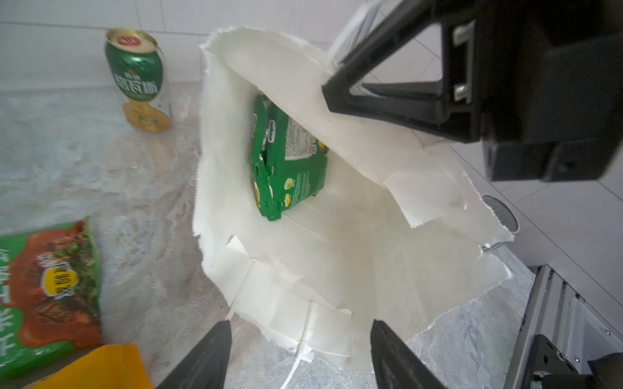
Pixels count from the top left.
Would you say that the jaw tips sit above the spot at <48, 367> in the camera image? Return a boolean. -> True
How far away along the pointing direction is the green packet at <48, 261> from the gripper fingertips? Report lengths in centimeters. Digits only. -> 10.2
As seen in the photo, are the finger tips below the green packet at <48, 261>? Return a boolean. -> True
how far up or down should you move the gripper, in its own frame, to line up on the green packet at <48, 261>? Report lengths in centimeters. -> down 4.6
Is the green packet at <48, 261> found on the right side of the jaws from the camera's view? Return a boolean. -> False
